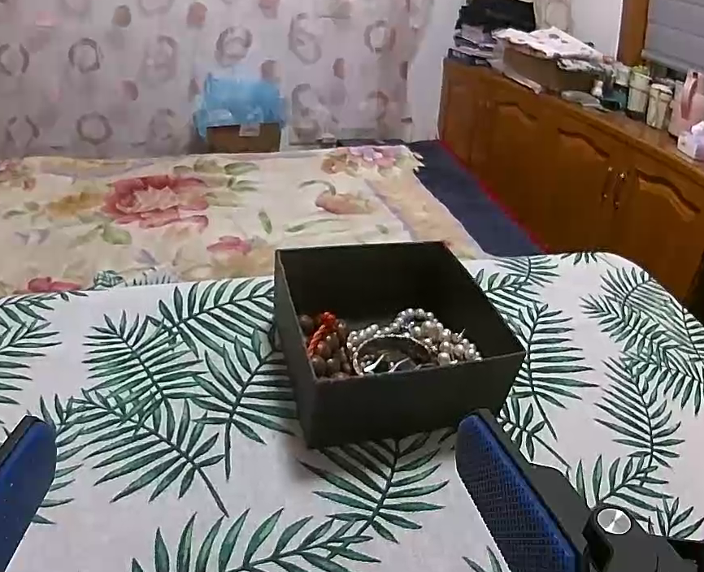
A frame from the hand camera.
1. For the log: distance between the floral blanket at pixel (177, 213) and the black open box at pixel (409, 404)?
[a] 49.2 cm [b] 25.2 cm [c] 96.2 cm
c
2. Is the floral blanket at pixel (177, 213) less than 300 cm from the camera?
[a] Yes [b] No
a
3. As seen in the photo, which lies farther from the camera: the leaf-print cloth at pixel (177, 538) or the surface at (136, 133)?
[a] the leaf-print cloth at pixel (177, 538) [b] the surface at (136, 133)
b
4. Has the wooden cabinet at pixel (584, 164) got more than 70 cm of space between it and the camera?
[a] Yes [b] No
a
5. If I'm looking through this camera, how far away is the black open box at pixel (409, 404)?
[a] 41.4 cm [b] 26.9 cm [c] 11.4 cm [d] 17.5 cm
b
